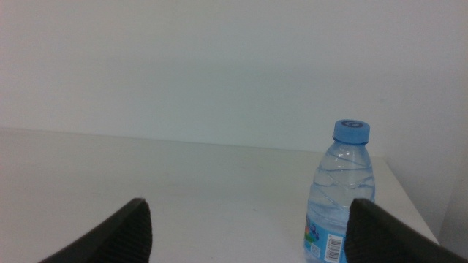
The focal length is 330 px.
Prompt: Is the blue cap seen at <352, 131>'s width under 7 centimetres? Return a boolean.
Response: true

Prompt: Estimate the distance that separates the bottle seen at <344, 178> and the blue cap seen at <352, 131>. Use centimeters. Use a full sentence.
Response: Between the bottle seen at <344, 178> and the blue cap seen at <352, 131>, the distance is 4.5 centimetres.

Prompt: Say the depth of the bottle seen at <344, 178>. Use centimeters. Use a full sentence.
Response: The camera sees the bottle seen at <344, 178> at a depth of 31.2 centimetres.

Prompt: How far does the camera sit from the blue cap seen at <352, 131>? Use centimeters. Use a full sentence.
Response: By my estimate, the blue cap seen at <352, 131> is 30.3 centimetres from the camera.

